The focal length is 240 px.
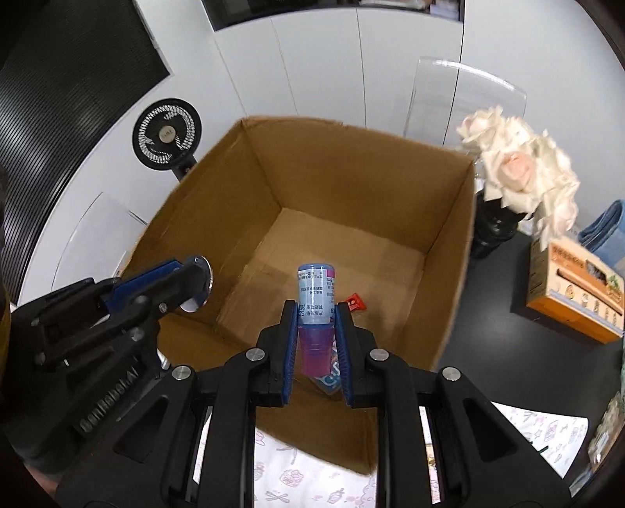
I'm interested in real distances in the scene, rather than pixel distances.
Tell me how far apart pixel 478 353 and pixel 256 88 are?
61.44 inches

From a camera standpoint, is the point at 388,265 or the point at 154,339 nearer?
the point at 154,339

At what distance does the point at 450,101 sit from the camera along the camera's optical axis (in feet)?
2.534

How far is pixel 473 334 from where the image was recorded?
0.984ft

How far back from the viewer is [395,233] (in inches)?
14.09

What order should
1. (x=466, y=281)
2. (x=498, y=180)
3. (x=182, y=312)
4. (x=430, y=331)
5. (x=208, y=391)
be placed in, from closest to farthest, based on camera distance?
(x=208, y=391) → (x=430, y=331) → (x=498, y=180) → (x=182, y=312) → (x=466, y=281)

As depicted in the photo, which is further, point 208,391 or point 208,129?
point 208,129

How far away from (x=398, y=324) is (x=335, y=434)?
20.4 cm

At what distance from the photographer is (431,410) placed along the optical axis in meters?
0.060

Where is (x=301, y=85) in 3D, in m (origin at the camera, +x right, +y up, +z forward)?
(-0.064, 0.858, 1.074)

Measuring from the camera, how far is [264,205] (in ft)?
1.320

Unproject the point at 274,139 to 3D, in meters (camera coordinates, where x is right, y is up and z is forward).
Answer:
(-0.051, 0.141, 0.292)

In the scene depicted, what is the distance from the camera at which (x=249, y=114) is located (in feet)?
4.671

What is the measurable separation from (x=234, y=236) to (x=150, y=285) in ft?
0.882

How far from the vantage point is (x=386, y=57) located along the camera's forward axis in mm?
748

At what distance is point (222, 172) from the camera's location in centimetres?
29.4

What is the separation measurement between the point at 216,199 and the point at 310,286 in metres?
0.245

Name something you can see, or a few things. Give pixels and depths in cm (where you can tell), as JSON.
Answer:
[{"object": "blue-labelled bottle", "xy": [314, 289], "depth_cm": 11.3}, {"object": "small red packet", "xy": [353, 302]}, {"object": "open cardboard box", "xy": [351, 176], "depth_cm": 29.1}, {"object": "disc", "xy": [202, 289], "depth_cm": 13.5}]
